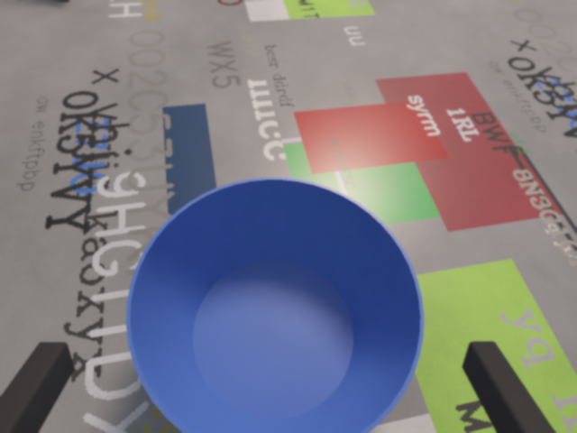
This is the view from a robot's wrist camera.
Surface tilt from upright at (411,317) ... 4°
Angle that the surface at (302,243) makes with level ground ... 61°
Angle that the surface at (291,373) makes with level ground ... 0°
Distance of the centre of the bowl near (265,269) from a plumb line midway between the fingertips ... 2.3 cm
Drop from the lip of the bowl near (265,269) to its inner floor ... 4.0 cm
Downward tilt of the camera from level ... 57°
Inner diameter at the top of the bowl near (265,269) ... 9.0 cm
